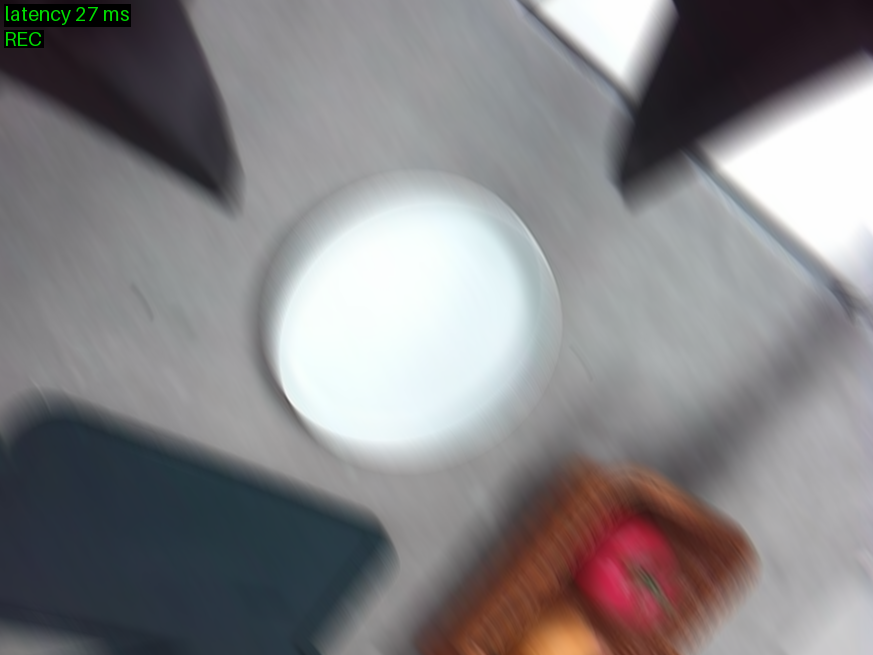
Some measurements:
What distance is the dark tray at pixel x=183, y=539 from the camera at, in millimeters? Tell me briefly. Approximately 415 millimeters.
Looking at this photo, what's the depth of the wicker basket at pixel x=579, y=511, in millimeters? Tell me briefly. Depth: 441 millimeters.
